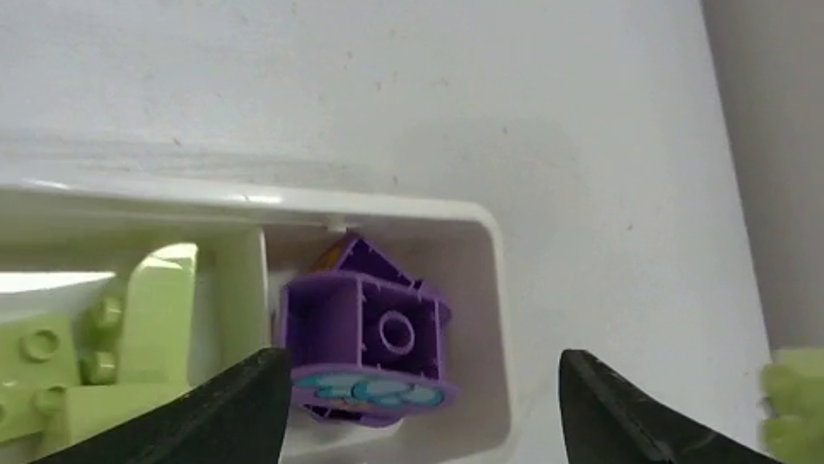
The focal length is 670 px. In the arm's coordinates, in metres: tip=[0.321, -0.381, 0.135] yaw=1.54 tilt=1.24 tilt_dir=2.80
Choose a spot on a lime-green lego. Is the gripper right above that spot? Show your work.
Lime-green lego: pixel (9, 374)
Going straight down, the gripper lands at: (211, 395)
Offset right in the image ≈ -0.066 m
Offset up in the image ≈ 0.000 m
Image right, in the arm's axes = (cos(yaw), sin(yaw)) = (cos(1.54), sin(1.54)) = (0.031, 1.000)
Image up, in the arm's axes = (-sin(yaw), cos(yaw)) = (-1.000, 0.031)
Move = offset right × image right + offset up × image up = -0.066 × (0.031, 1.000) + 0.000 × (-1.000, 0.031) = (-0.002, -0.066) m
Target = tip + move = (0.321, -0.381) + (-0.002, -0.066) = (0.319, -0.447) m
Distance to move = √((-0.002)² + (-0.066)²) = 0.066 m
Lined up (within 0.02 m)? 0.066 ≥ 0.02, so no
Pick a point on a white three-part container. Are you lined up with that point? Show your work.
White three-part container: pixel (17, 246)
Going straight down, the gripper lands at: (211, 395)
Offset right in the image ≈ -0.068 m
Offset up in the image ≈ 0.038 m
Image right, in the arm's axes = (cos(yaw), sin(yaw)) = (cos(1.54), sin(1.54)) = (0.031, 1.000)
Image up, in the arm's axes = (-sin(yaw), cos(yaw)) = (-1.000, 0.031)
Move = offset right × image right + offset up × image up = -0.068 × (0.031, 1.000) + 0.038 × (-1.000, 0.031) = (-0.040, -0.067) m
Target = tip + move = (0.321, -0.381) + (-0.040, -0.067) = (0.281, -0.448) m
Distance to move = √((-0.040)² + (-0.067)²) = 0.078 m
Lined up (within 0.02 m)? 0.078 ≥ 0.02, so no
